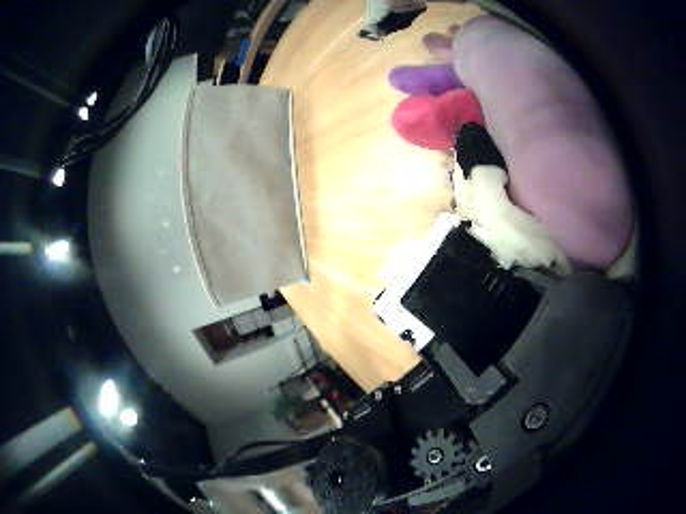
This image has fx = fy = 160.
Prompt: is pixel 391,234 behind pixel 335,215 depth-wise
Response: no

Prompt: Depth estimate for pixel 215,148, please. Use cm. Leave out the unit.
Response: 14.7

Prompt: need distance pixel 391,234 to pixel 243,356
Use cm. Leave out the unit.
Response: 370.5

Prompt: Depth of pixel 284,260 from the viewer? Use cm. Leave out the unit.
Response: 24.5

